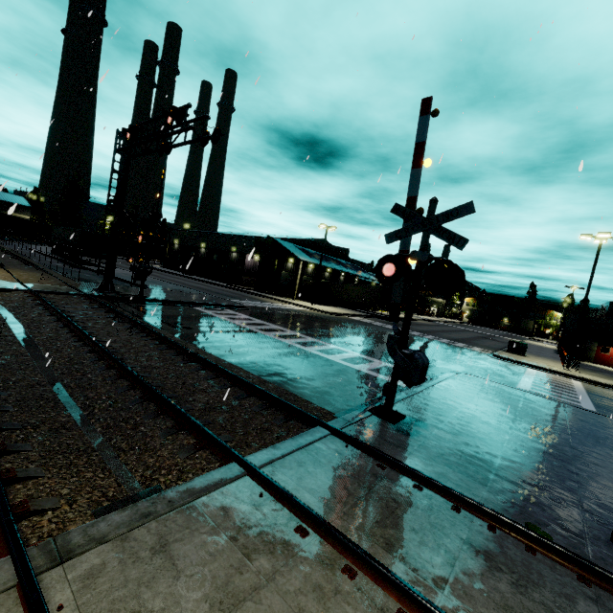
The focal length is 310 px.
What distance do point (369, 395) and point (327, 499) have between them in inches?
220

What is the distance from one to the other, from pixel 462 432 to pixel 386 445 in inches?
100

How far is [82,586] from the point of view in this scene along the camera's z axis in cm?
250

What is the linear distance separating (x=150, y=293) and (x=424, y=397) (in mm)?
18498

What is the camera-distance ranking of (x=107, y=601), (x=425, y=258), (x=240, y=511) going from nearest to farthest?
(x=107, y=601), (x=240, y=511), (x=425, y=258)

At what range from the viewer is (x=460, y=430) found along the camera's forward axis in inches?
287

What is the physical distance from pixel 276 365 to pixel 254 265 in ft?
128

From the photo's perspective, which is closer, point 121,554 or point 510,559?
point 121,554

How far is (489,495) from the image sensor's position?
4.88 meters

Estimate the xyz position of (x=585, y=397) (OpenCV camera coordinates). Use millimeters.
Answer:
(13906, 4556, 15266)

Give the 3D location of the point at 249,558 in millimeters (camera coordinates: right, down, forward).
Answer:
(-562, 2488, 3021)

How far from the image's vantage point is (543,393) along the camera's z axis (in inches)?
570

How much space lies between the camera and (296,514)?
3688 millimetres

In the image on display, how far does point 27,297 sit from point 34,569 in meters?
14.5

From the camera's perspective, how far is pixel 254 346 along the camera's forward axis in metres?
12.8

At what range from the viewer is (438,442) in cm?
641

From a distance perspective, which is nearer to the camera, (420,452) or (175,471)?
(175,471)

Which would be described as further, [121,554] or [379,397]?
[379,397]

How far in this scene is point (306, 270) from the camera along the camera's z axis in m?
50.3

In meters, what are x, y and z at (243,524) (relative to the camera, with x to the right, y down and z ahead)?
(-0.70, 2.43, 3.42)

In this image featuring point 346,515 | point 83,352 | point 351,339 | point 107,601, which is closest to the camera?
point 107,601

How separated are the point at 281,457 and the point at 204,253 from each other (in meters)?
53.1

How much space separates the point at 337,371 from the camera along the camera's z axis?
1141cm
